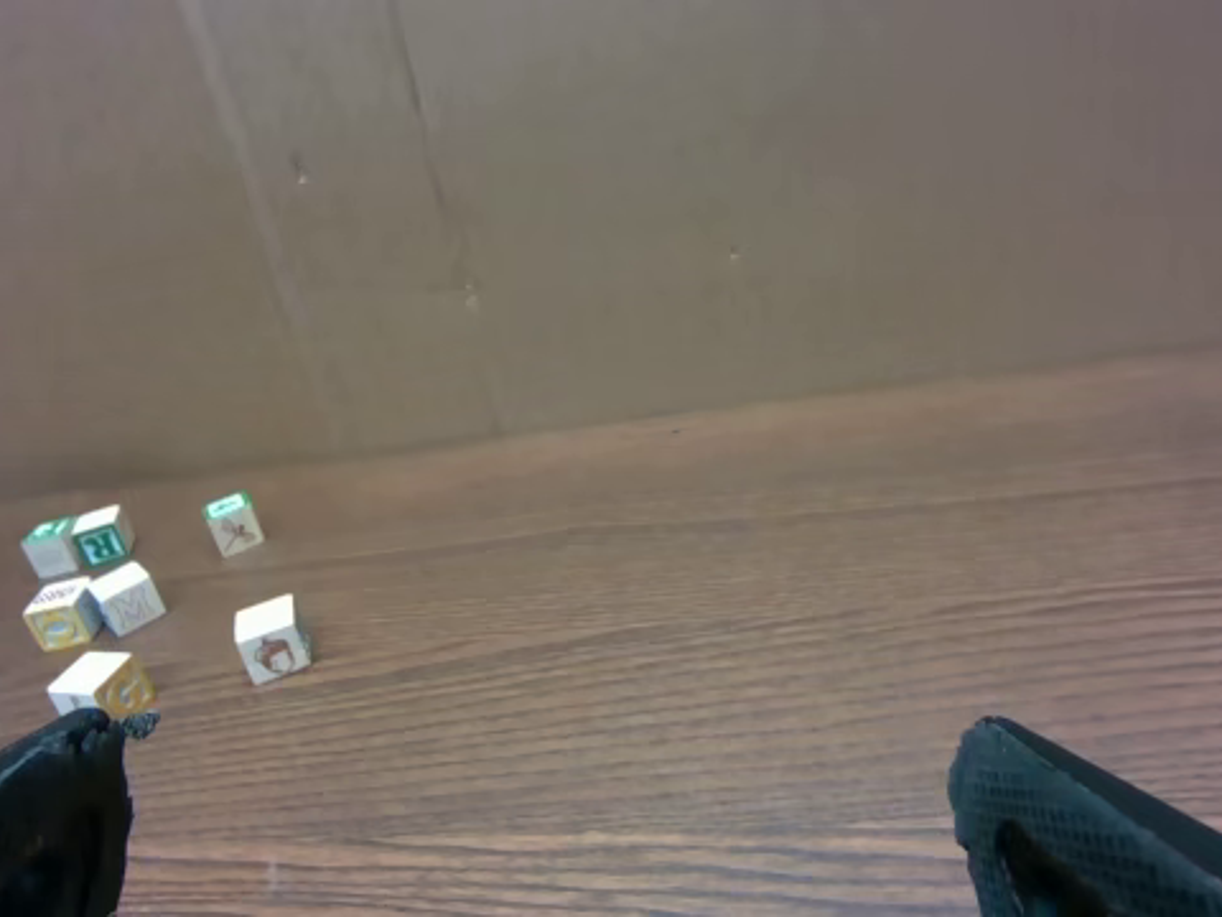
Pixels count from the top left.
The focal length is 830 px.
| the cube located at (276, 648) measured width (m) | 0.033 |
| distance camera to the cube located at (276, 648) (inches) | 16.6 |
